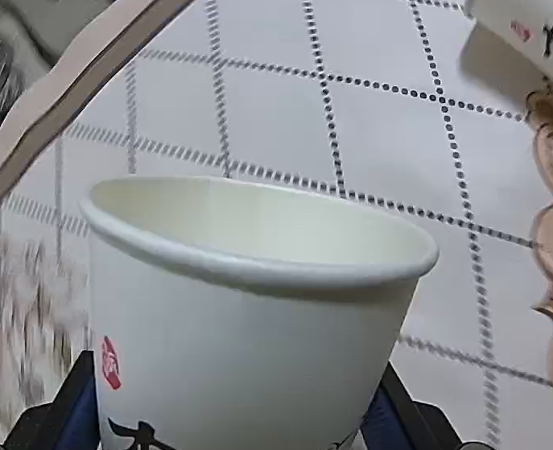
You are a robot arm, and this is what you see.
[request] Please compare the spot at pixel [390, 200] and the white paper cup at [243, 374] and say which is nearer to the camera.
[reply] the white paper cup at [243, 374]
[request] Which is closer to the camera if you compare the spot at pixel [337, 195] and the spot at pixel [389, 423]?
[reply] the spot at pixel [389, 423]
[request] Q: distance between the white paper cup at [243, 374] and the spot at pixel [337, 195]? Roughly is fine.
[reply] approx. 0.19m
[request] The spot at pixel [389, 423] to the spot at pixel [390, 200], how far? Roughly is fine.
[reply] approx. 0.17m
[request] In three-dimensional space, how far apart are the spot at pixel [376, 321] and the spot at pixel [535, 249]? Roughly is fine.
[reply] approx. 0.19m
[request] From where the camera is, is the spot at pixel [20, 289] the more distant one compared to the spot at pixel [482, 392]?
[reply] yes
